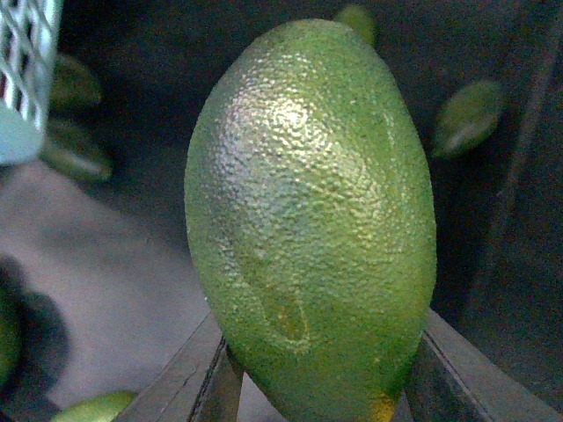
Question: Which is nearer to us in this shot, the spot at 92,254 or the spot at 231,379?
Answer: The spot at 231,379.

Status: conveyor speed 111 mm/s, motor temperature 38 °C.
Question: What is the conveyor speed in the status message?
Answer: The conveyor speed is 111 mm/s.

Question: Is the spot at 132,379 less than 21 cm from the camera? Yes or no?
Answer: No.

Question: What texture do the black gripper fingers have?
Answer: Ridges or grooves

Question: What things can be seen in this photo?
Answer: There are several green oval fruits or vegetables, two black gripper fingers, and part of a pale container with slots.

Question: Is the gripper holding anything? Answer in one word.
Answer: Yes

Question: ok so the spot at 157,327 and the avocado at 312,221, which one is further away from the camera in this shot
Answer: The spot at 157,327.

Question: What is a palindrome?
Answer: A palindrome is a word or phrase that reads the same forwards and backwards.

